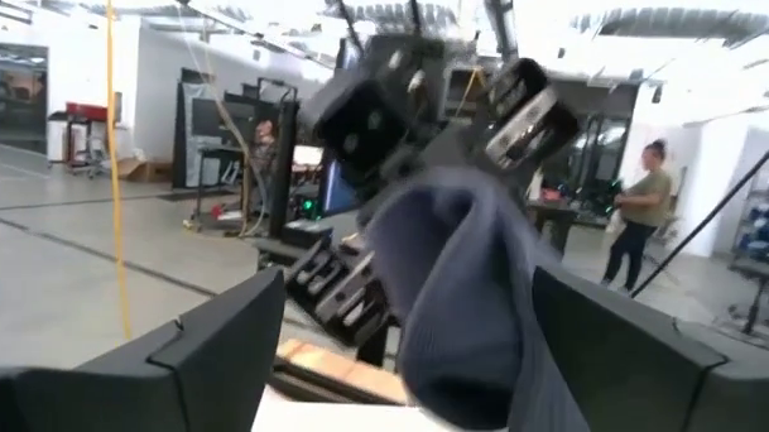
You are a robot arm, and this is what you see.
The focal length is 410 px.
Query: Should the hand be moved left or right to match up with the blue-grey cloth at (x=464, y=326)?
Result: right
